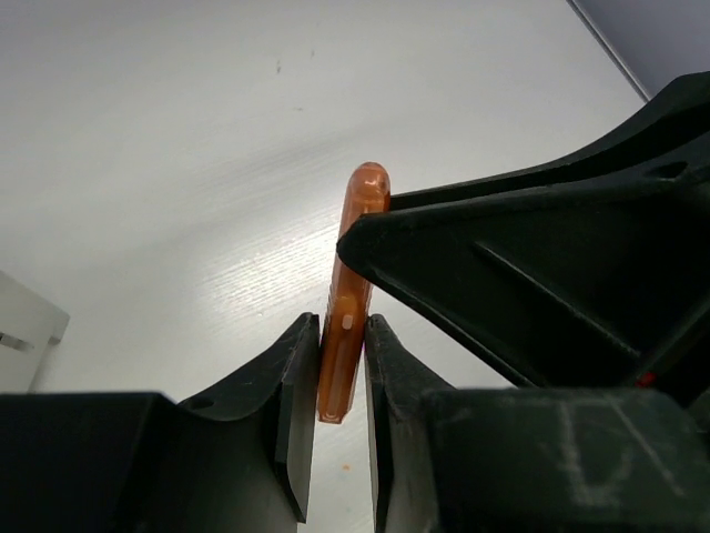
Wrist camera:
the point at 609,71 depth estimate: 23 in
nearer the camera, the point at 396,353 or the point at 178,365: The point at 396,353
the point at 456,289 camera depth: 4 in
more distant: the point at 42,148 or the point at 488,205: The point at 42,148
depth to the point at 364,74: 18 in
straight-line distance the point at 42,148 to the point at 609,71: 26 in
